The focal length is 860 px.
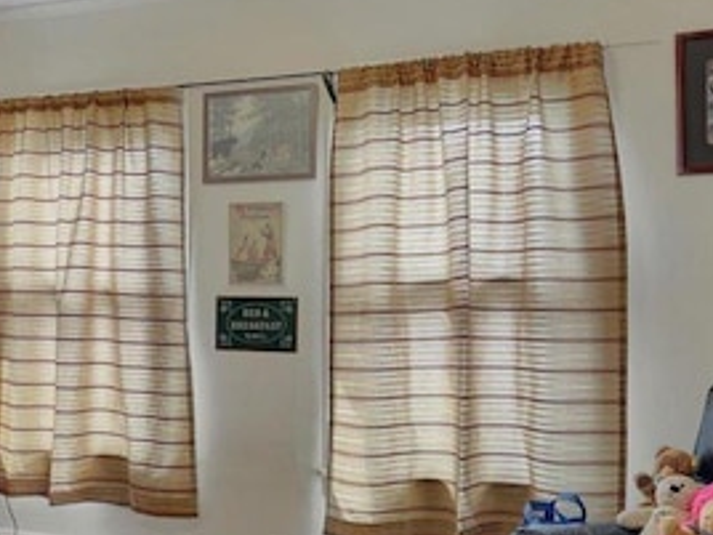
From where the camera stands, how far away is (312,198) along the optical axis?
10.4 ft

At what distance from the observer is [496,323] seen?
2.92 m

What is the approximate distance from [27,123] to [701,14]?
2487 millimetres

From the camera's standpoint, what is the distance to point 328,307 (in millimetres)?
3104

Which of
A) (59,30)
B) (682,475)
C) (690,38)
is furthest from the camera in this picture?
(59,30)

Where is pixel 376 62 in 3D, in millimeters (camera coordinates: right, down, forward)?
(59, -729, 3142)

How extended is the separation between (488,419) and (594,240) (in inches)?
26.5

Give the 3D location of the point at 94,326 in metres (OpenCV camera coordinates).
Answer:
(-1.04, 0.23, 3.28)

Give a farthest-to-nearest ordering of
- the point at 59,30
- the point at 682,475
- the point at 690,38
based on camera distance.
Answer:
1. the point at 59,30
2. the point at 690,38
3. the point at 682,475

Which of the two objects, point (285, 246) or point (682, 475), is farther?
point (285, 246)

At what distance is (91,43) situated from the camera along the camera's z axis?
11.3 ft

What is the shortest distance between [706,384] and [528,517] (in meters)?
0.74

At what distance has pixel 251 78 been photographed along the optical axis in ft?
10.7

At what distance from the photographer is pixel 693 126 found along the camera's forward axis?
9.47 feet

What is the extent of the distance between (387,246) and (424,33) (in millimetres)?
767

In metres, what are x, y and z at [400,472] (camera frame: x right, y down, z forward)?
(0.14, 0.71, 2.96)

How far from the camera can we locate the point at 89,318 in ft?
10.8

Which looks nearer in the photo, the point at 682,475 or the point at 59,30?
the point at 682,475

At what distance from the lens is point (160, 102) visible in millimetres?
3278

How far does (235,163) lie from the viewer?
10.6ft

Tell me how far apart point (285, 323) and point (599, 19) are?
1.48 meters

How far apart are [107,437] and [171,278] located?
26.9 inches
